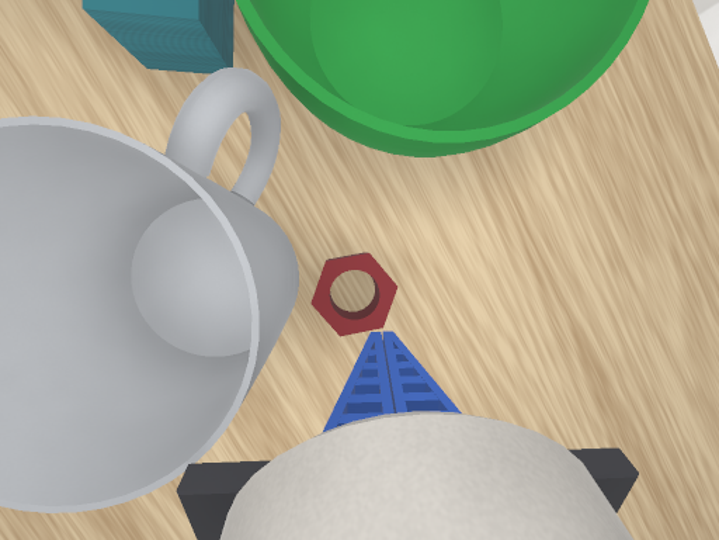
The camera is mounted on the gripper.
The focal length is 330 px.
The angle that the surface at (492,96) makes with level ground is 47°.
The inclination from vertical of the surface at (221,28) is 0°.
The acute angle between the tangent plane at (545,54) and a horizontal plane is 63°.
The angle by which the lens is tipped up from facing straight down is 6°.
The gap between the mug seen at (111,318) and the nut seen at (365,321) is 0.007 m.
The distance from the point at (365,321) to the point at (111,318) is 0.098 m.
